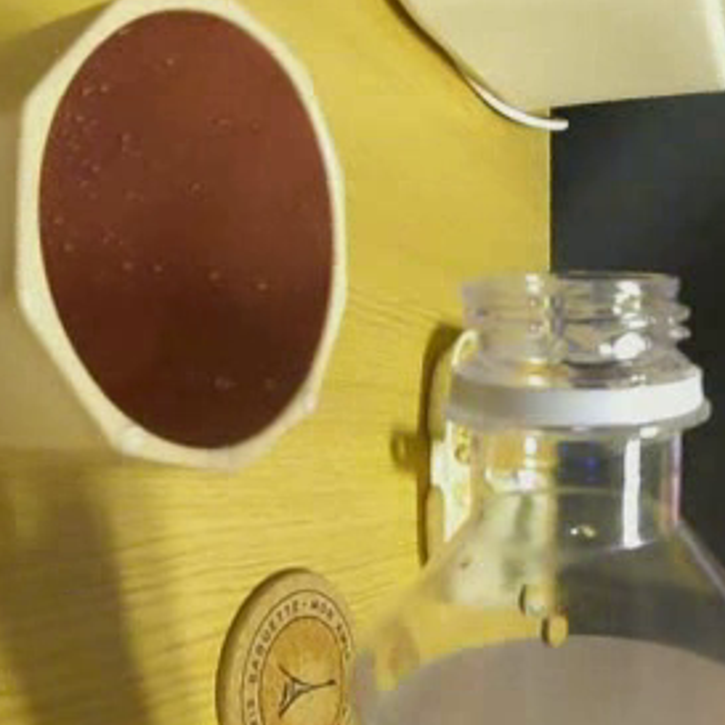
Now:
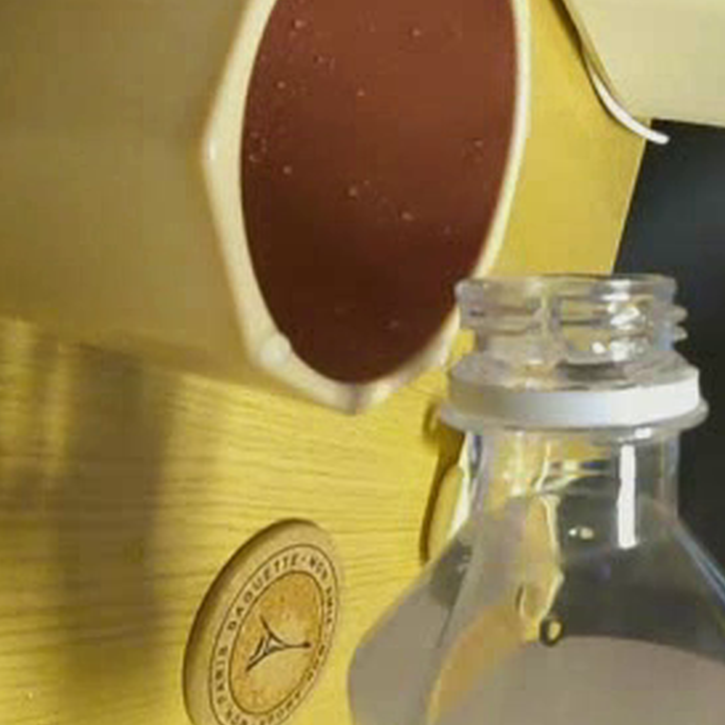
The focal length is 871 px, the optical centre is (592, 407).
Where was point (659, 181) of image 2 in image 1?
[572, 164]
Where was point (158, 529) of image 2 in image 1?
[160, 605]
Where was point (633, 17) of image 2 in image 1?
[489, 20]
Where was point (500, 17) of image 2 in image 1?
[287, 97]
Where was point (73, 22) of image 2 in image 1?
out of view
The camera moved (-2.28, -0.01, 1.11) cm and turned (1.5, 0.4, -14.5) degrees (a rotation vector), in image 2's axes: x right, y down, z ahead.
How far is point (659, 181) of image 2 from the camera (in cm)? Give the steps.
Same point in image 1: (572, 164)
Lens distortion: too large to triangulate
Estimated depth ≈ 72.8 cm
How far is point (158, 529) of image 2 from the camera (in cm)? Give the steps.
Same point in image 1: (160, 605)
Lens distortion: too large to triangulate
Estimated depth ≈ 20.4 cm
